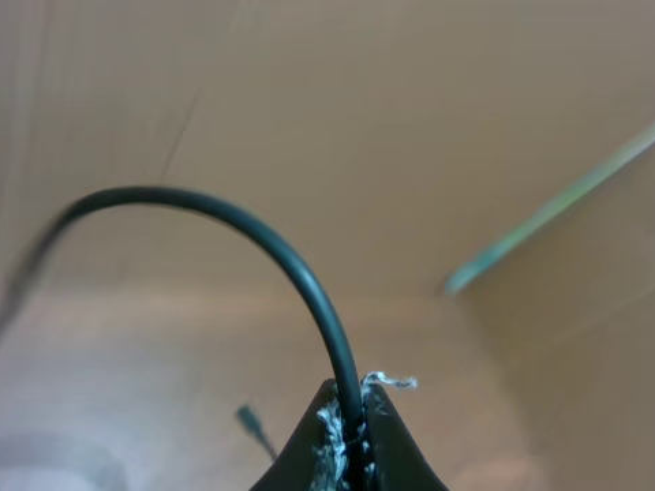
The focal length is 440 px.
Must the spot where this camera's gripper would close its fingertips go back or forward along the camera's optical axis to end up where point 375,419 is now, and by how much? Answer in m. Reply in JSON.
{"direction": "back", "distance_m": 0.022}

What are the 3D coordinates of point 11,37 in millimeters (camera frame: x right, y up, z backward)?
(-247, 163, -363)

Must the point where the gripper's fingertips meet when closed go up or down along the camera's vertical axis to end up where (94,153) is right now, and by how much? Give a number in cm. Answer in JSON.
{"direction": "up", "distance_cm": 12.8}

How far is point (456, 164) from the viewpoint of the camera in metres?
0.669

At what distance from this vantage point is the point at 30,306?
0.590 meters

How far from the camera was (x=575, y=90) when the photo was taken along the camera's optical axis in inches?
23.96

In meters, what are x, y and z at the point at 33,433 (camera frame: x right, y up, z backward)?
(-0.324, -0.208, -0.510)

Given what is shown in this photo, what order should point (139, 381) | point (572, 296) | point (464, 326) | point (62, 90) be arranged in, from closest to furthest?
1. point (62, 90)
2. point (139, 381)
3. point (572, 296)
4. point (464, 326)

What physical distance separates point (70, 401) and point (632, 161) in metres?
0.962

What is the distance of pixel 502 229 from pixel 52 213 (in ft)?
2.546

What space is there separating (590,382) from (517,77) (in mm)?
597

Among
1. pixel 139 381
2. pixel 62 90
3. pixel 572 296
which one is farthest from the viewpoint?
pixel 572 296

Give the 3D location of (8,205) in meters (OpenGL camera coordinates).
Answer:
(-0.336, 0.043, -0.490)

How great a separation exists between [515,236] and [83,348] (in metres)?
0.822

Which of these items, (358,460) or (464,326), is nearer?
(358,460)

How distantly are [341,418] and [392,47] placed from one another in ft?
1.516

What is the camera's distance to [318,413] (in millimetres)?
76

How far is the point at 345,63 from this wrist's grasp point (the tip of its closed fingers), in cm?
43.7

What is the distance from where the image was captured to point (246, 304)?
0.760 meters

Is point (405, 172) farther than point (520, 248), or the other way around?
point (520, 248)

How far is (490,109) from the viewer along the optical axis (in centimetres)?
59.3

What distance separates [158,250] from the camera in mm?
625

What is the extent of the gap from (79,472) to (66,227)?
278mm

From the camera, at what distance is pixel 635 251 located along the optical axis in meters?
0.761

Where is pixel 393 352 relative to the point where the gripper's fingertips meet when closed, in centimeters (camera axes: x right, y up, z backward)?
(12.5, -17.7, -77.1)

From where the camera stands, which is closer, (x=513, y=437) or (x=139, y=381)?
(x=139, y=381)

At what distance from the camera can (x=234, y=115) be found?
0.482 meters
